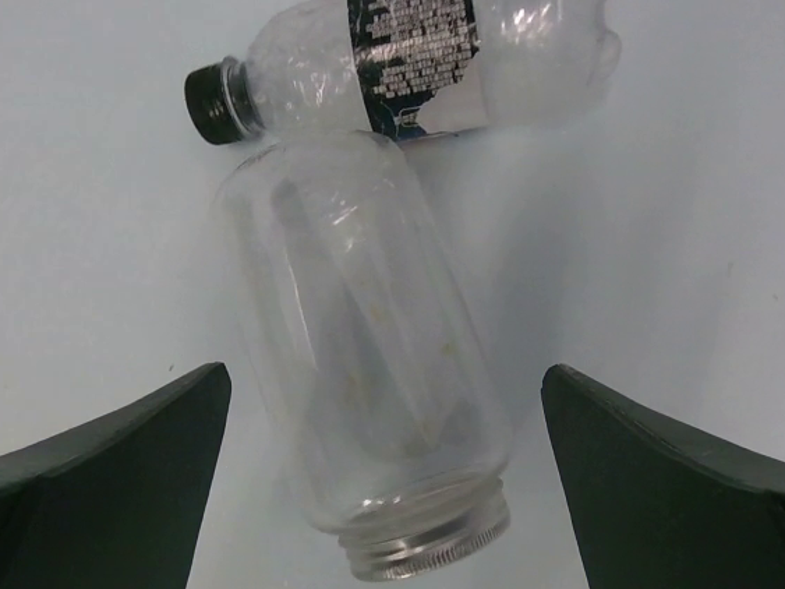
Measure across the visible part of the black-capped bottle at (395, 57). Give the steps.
Physical size ≈ 15.8 cm
Endpoints: (223, 60), (617, 54)
Size in pixels = √((617 − 223)² + (60 − 54)²) = 394 px
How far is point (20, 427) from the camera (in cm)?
22.1
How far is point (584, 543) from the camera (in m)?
0.119
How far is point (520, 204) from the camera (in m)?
0.219
